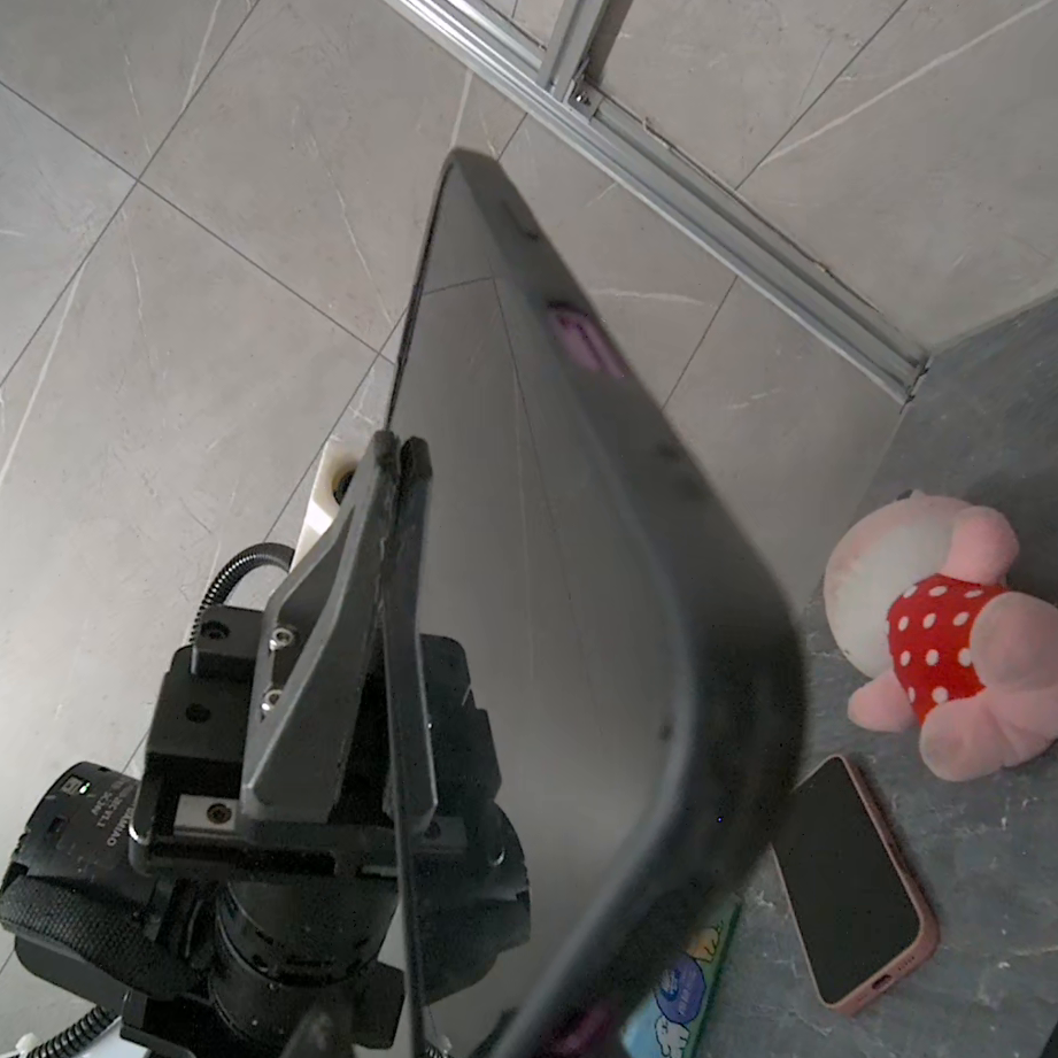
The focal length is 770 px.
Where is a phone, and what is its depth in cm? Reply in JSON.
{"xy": [866, 925], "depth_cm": 41.6}
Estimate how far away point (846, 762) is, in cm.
50.0
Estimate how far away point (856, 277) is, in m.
0.72
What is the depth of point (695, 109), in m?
0.68
